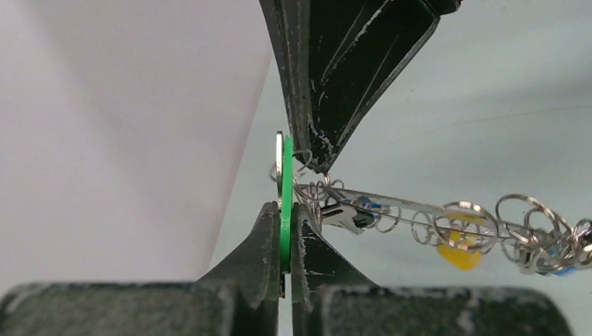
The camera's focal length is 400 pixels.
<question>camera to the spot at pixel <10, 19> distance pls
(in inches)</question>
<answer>21.0in</answer>
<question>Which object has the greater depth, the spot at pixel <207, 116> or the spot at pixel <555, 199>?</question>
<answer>the spot at pixel <207, 116></answer>
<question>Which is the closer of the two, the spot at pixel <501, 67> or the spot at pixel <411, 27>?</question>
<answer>the spot at pixel <411, 27></answer>
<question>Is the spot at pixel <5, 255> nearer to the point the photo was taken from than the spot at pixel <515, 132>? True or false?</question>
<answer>false</answer>
